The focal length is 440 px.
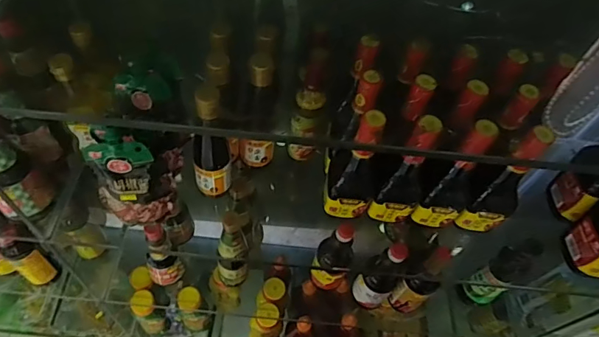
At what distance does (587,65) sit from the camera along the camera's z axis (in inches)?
30.44

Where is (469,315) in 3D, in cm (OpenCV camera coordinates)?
(47.8, 41.3, 130.6)

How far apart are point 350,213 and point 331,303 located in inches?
21.60

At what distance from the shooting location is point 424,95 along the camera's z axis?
1.955 feet

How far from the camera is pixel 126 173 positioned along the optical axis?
0.580 meters

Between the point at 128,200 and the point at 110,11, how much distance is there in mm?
338

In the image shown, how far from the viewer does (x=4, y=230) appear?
751 millimetres

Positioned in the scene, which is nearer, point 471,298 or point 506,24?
point 506,24

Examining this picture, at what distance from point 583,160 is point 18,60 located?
846 mm

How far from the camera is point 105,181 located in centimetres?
59.2

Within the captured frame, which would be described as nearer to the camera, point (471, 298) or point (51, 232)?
point (51, 232)

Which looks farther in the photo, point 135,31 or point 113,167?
point 135,31

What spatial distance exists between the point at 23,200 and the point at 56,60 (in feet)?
0.697

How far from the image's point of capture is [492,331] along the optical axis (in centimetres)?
128.1

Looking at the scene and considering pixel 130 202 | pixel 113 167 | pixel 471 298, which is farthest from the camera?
pixel 471 298

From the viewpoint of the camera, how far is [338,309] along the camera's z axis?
1163 millimetres

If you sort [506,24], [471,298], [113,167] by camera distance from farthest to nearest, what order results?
[471,298] > [506,24] > [113,167]

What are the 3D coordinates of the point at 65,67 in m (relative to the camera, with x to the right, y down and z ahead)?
(-0.300, -0.129, 0.546)

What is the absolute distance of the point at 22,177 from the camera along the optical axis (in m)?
0.590

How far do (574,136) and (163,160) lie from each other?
747mm

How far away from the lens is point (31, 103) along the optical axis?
0.628 meters

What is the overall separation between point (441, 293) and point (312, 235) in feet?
1.377

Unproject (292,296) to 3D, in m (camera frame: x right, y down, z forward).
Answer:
(-0.021, 0.355, 1.250)
